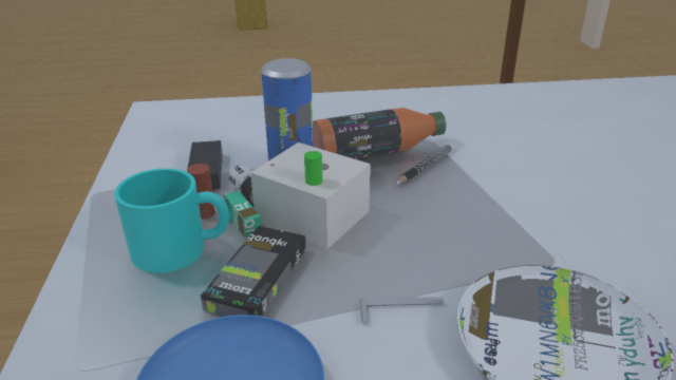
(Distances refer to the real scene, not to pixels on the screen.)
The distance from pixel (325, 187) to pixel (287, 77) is 12.9 cm.
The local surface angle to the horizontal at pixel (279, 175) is 1 deg.
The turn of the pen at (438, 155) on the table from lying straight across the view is 50 deg.
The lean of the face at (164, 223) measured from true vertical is 0 deg.
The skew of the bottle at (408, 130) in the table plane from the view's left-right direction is 19 deg.
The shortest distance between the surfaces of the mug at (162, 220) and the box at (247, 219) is 1.7 cm.
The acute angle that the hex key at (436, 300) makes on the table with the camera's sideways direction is 1 deg.
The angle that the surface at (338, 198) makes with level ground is 90 deg.
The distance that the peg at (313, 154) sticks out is 2.9 cm.
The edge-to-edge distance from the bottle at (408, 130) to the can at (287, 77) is 1.2 cm.
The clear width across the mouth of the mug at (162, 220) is 6.3 cm.
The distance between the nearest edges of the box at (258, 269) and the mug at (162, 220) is 2.2 cm.
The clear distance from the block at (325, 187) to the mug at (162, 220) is 4.6 cm.
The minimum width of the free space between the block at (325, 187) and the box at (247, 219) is 0.5 cm.
